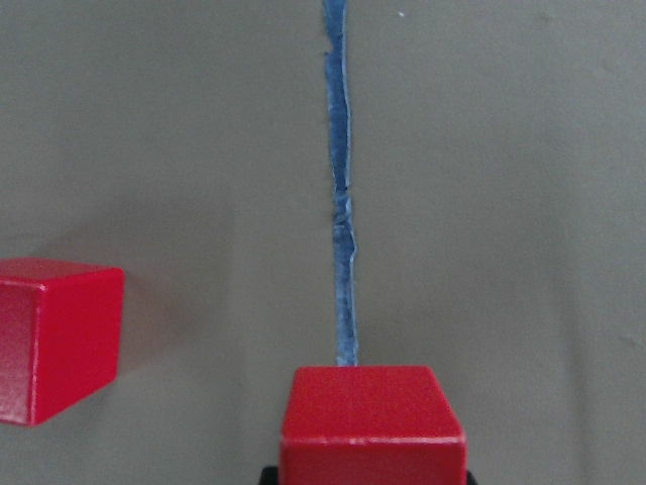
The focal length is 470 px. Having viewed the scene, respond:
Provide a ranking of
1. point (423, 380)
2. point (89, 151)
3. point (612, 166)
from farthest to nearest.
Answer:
point (89, 151) > point (612, 166) > point (423, 380)

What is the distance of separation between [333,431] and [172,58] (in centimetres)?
16.1

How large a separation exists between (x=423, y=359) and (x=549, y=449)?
0.060 m

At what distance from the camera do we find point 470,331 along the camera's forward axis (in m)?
0.185

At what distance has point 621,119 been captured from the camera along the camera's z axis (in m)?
0.176

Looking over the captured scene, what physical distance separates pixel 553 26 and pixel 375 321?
0.133m

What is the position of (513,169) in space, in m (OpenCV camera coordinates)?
(0.073, -0.028, 0.181)

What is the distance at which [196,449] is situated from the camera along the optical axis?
0.656ft

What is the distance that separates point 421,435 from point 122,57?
0.613 feet

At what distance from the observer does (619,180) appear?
0.176 metres

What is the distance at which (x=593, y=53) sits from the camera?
17.6 cm

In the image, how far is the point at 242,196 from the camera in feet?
0.636

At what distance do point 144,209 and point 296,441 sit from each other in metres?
0.127

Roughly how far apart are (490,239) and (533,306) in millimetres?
31

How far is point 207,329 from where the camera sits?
0.198m

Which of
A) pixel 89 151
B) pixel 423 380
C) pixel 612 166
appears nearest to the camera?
pixel 423 380

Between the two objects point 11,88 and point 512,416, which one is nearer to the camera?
point 512,416

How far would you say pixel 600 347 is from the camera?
0.180 m

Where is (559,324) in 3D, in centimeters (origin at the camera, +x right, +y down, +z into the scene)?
(9.1, 3.3, 18.1)

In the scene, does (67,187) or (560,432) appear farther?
(67,187)

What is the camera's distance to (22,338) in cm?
15.1

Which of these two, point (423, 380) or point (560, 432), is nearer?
point (423, 380)

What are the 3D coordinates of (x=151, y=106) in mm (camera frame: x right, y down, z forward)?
(-73, -57, 197)
